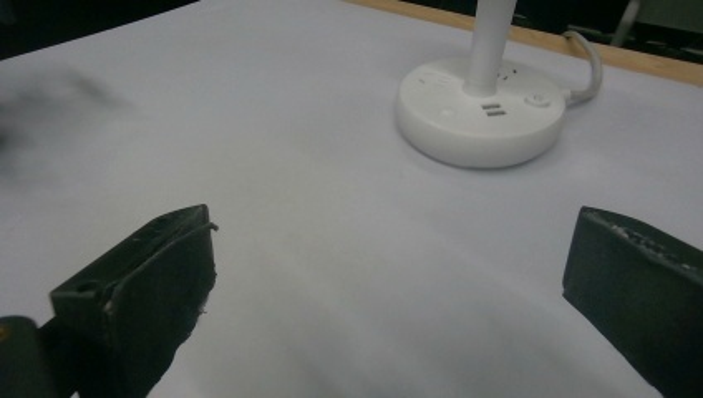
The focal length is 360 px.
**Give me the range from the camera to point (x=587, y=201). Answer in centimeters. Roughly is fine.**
22 centimeters

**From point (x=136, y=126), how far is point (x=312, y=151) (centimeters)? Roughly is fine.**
16 centimeters

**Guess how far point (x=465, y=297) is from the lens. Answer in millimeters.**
177 millimeters

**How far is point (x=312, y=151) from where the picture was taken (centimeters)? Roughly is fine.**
27 centimeters

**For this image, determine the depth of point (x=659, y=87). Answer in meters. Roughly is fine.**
0.31 meters

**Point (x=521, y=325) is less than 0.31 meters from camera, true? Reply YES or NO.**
YES

